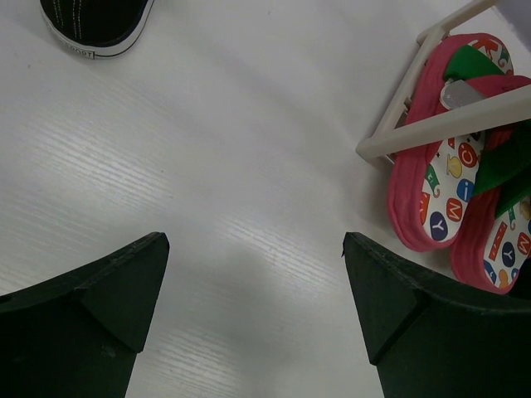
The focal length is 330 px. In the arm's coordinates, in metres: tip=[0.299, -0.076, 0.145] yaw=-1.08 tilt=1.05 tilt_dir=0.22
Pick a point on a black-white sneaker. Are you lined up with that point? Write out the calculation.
Black-white sneaker: at (94, 28)
Spot straight below the gripper: (194, 238)
Gap right in the picture: about -0.077 m
Gap up in the picture: about 0.140 m
Picture right, in the arm's axes = (cos(yaw), sin(yaw)) = (cos(-1.08), sin(-1.08)) = (0.471, -0.882)
Picture up, in the arm's axes = (-sin(yaw), cos(yaw)) = (0.882, 0.471)
Move = gap right * picture right + gap up * picture up = -0.077 * (0.471, -0.882) + 0.140 * (0.882, 0.471) = (0.087, 0.134) m
Target = tip + move = (0.299, -0.076) + (0.087, 0.134) = (0.386, 0.058) m
Distance to move = sqrt(0.087^2 + 0.134^2) = 0.160 m
Lined up (within 0.02 m)? 0.160 >= 0.02, so no
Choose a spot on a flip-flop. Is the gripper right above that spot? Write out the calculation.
Flip-flop: at (428, 172)
Spot straight below the gripper: (194, 238)
Gap right in the picture: about 0.195 m
Gap up in the picture: about 0.058 m
Picture right, in the arm's axes = (cos(yaw), sin(yaw)) = (cos(-1.08), sin(-1.08)) = (0.471, -0.882)
Picture up, in the arm's axes = (-sin(yaw), cos(yaw)) = (0.882, 0.471)
Move = gap right * picture right + gap up * picture up = 0.195 * (0.471, -0.882) + 0.058 * (0.882, 0.471) = (0.143, -0.145) m
Target = tip + move = (0.299, -0.076) + (0.143, -0.145) = (0.442, -0.221) m
Distance to move = sqrt(0.143^2 + (-0.145)^2) = 0.204 m
Lined up (within 0.02 m)? 0.204 >= 0.02, so no
